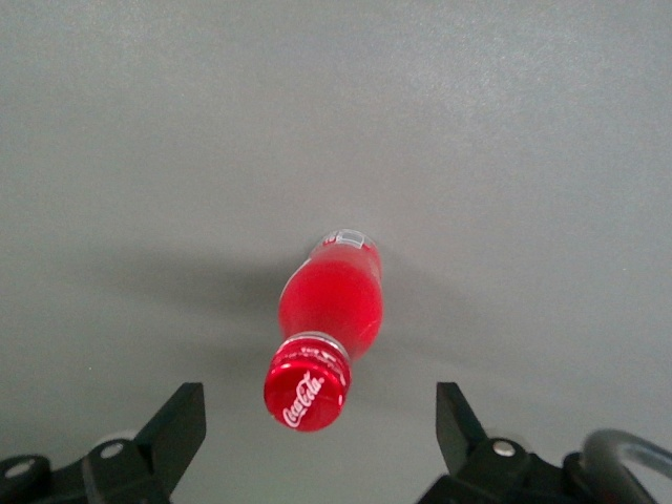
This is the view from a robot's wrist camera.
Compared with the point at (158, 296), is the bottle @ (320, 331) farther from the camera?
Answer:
Nope
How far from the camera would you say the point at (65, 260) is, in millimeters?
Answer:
It's 313 mm away.
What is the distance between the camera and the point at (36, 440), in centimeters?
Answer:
The camera is 34.8 cm from the point at (36, 440).
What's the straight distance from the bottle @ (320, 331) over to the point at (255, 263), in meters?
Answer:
I get 0.177 m.
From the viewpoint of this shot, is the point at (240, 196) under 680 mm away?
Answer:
Yep
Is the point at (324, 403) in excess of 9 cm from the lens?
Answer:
Yep
